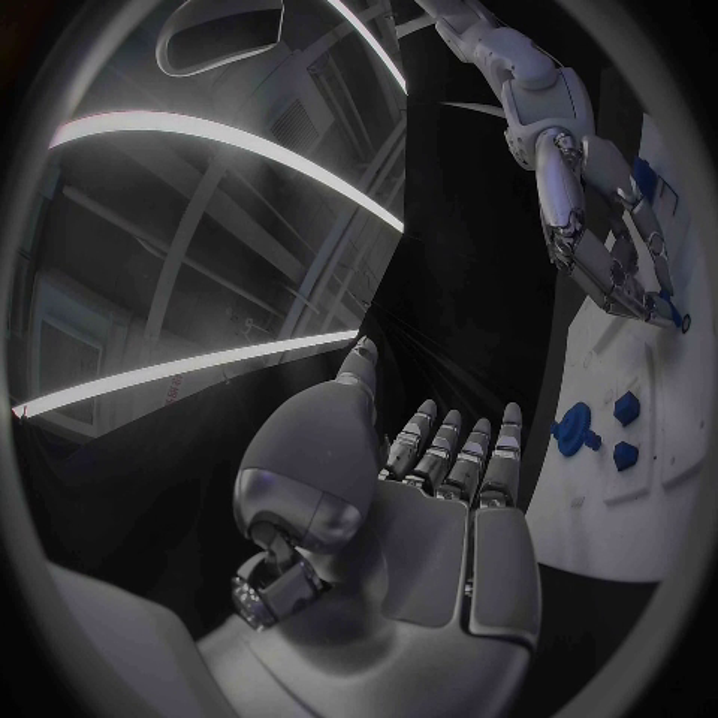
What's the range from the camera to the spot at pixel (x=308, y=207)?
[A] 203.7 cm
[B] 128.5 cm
[A] 203.7 cm
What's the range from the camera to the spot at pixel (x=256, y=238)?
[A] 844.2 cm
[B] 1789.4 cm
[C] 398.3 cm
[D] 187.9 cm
[D] 187.9 cm
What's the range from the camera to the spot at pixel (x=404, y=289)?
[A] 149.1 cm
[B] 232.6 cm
[A] 149.1 cm
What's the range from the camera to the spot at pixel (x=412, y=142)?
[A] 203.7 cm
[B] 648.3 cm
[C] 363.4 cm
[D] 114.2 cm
[D] 114.2 cm
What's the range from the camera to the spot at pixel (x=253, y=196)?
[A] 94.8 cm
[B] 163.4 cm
[B] 163.4 cm
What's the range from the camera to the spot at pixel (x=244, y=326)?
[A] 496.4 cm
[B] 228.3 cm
[B] 228.3 cm
